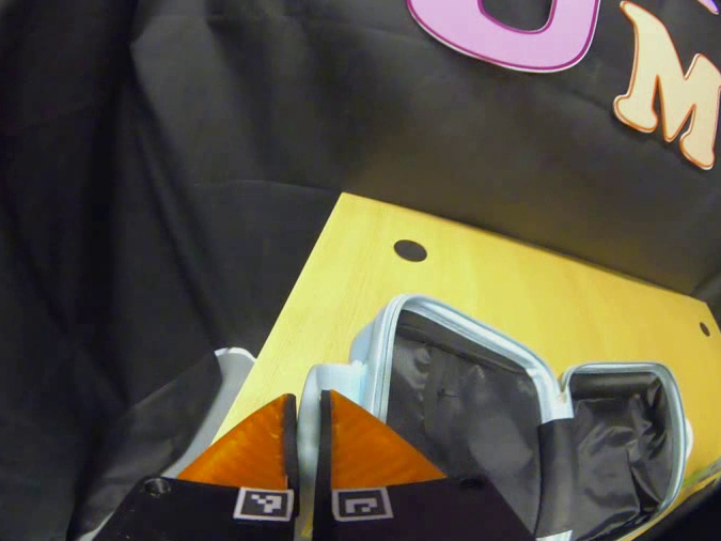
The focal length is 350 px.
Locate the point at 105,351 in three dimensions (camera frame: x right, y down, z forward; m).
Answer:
(-0.434, 0.168, 0.457)

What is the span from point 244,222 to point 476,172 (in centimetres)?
44.1

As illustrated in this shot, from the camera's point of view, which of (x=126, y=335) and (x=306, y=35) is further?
(x=126, y=335)

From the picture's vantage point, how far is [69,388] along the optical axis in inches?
14.38

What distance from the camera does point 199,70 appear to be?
408 millimetres

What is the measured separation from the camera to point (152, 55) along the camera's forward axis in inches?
14.17

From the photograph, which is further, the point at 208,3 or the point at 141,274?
the point at 141,274

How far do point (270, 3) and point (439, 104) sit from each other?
31.4 cm

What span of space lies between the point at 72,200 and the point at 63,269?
114 mm

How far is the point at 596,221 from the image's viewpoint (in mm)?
528

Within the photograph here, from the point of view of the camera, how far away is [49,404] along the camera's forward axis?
31.5cm

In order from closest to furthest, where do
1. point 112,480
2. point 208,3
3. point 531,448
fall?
point 531,448 → point 208,3 → point 112,480

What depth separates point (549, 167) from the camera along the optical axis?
48.3cm

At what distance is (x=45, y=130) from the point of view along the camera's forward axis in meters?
0.247

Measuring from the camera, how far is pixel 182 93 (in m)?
0.426

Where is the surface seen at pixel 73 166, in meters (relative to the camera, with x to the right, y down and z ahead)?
(-0.380, -0.157, 0.318)

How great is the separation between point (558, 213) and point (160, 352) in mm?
842
